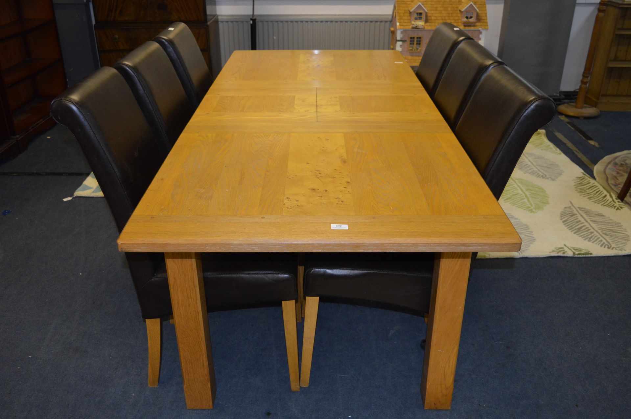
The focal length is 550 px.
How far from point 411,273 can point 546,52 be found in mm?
2976

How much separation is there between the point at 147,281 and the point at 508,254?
4.97 feet

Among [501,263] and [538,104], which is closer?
[538,104]

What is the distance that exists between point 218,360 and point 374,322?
565 mm

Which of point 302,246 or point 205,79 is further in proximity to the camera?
point 205,79

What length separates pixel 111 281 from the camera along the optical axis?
2.17 meters

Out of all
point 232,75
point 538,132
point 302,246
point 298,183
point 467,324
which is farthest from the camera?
point 538,132

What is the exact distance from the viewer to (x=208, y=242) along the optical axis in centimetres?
118

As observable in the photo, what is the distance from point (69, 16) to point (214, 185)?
3252 millimetres

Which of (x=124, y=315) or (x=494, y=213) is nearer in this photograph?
(x=494, y=213)

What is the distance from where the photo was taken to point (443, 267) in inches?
54.8

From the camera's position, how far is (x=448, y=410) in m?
1.61

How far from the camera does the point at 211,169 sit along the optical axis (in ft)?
4.91

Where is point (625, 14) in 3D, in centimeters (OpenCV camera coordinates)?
(201, -126, 358)

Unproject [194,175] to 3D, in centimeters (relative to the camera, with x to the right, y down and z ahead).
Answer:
(-32, -9, 147)

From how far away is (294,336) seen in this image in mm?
1661

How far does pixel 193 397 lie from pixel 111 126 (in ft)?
2.62

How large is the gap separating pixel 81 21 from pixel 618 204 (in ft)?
12.0

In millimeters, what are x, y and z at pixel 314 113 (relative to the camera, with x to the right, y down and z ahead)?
(-3, -336, 1920)

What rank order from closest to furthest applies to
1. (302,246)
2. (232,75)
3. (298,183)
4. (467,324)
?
1. (302,246)
2. (298,183)
3. (467,324)
4. (232,75)

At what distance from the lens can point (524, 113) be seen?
1384 mm

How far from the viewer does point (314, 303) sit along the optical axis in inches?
63.6

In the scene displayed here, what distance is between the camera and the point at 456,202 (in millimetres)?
1331
